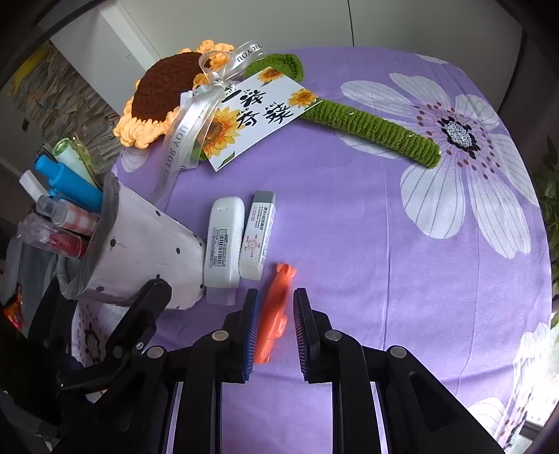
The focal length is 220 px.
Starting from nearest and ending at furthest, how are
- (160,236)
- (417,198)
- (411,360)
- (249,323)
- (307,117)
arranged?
1. (411,360)
2. (249,323)
3. (160,236)
4. (417,198)
5. (307,117)

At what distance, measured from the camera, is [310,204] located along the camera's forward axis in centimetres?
15.6

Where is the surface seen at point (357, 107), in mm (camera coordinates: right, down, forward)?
(80, -132, 176)

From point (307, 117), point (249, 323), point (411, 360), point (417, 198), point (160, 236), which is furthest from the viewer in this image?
point (307, 117)

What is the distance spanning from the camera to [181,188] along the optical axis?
194 mm

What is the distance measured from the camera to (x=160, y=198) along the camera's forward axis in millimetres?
198

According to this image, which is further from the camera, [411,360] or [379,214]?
[379,214]

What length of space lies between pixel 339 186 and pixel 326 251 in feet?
0.171

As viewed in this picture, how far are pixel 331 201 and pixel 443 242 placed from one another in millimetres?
91

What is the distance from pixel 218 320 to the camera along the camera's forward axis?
0.143 metres

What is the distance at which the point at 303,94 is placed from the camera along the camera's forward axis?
15.7 centimetres

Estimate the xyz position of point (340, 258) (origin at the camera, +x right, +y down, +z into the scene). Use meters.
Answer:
(0.042, 0.013, 0.138)

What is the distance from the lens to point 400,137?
13.5cm

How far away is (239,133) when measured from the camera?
165 mm

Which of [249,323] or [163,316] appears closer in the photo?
[249,323]

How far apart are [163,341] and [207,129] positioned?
18.5cm

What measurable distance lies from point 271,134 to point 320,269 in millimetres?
133

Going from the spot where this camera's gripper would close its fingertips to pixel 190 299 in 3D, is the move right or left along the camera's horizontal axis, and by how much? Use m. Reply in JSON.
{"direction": "left", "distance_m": 0.064}

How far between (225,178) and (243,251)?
0.077 meters

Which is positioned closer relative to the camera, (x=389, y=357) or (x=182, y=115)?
(x=389, y=357)

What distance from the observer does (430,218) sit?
0.128m

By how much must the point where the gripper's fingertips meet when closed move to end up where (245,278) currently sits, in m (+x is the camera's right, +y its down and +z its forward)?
(-0.024, -0.008, 0.020)

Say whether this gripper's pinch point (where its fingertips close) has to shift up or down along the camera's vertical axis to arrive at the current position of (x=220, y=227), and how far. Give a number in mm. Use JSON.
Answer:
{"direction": "up", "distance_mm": 44}

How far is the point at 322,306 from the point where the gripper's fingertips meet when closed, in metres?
0.028

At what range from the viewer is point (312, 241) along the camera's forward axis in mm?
146

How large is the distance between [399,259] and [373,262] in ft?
0.061

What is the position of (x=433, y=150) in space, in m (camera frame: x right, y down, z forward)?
(0.120, -0.068, 0.124)
